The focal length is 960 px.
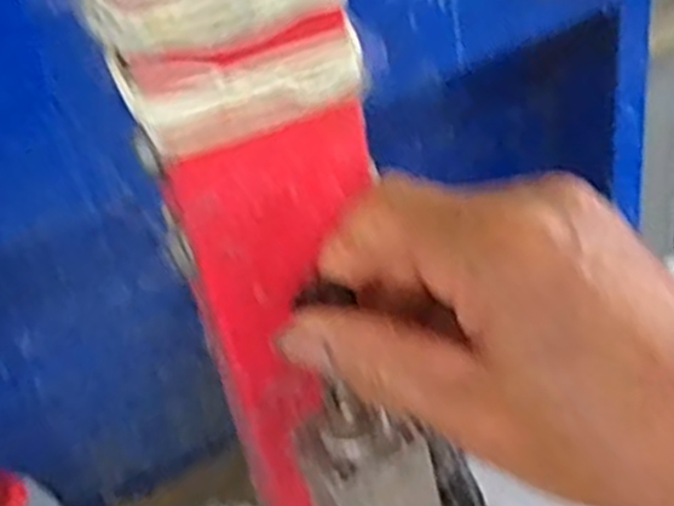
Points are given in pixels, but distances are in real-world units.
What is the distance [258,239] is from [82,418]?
1.393 feet

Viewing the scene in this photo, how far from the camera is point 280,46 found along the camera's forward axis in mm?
252

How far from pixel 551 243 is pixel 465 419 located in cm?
5.2

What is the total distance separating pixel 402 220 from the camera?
0.821 ft

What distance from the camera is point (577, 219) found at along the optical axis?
0.241 metres

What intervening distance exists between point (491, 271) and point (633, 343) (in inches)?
1.49

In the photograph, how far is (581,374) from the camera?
226 mm

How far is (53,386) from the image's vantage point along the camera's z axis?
0.639 m

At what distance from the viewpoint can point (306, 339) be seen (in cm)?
26.8

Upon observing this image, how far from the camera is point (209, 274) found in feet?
0.930

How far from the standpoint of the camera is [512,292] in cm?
23.1

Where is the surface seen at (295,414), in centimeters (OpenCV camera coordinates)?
(-1.3, 5.3, 32.3)

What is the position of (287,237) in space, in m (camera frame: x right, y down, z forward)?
(-0.014, -0.005, 0.287)

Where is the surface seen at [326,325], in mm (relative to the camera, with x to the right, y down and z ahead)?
(-2, 19, 264)

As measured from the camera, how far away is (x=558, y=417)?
22.9 centimetres

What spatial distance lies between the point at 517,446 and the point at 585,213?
62 millimetres
